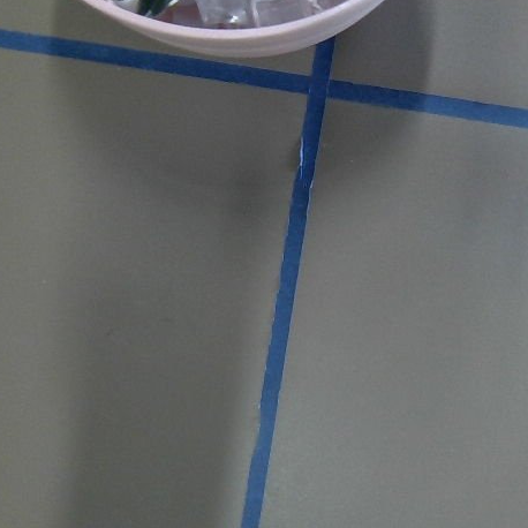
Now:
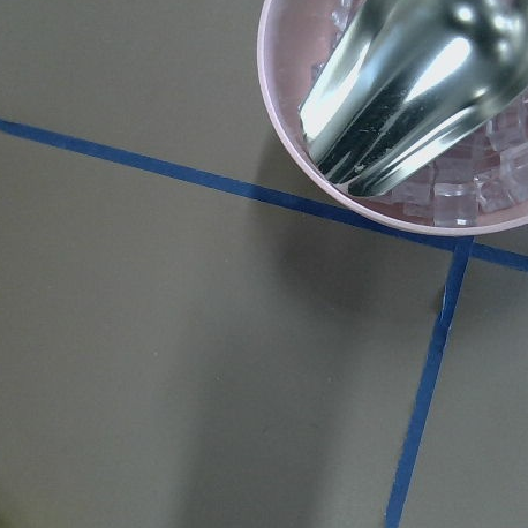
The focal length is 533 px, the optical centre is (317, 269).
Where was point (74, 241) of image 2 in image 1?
out of view
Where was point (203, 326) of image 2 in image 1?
[16, 222]
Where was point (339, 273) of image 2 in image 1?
[173, 137]
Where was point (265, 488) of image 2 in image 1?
[120, 397]
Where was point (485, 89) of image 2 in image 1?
out of view
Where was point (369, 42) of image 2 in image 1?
out of view
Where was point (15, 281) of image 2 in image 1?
out of view
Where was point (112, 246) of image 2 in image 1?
out of view
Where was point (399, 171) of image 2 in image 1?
out of view
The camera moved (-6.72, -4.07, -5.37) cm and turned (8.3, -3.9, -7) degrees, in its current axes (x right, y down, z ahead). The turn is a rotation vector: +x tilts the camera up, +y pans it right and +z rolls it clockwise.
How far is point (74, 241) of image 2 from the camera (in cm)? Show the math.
Match in image 1: out of view, so can't triangulate
Estimated depth ≈ 37.6 cm
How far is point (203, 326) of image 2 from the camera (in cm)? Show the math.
Match in image 1: (16, 222)
Lens distortion: small
Without the rotation = (16, 222) rotated by (-8.3, 3.9, 7) degrees = (67, 267)
Parallax in x = 67 - 203 = -136 px
Pixels from centre = 67 - 317 = -250 px
Depth = (focal length · move right - pixels from centre · move ahead) / parallax = (533 · (-6.72) - (-250) · (-5.37)) / (-136) = (-3581.76 - 1342.5) / (-136) = -4924.26 / (-136) = 36.2 cm
